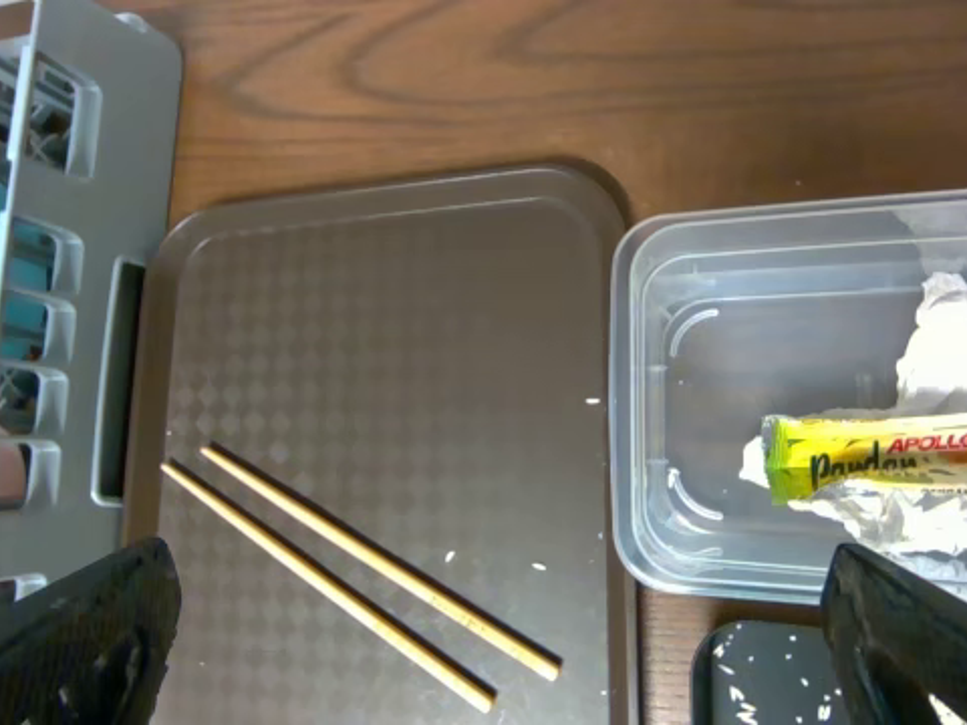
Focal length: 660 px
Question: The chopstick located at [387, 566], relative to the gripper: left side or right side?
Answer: Left

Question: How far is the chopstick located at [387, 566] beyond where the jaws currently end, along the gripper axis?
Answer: About 20.2 centimeters

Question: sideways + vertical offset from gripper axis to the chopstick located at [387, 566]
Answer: Left 5.7 centimeters, down 17.7 centimeters

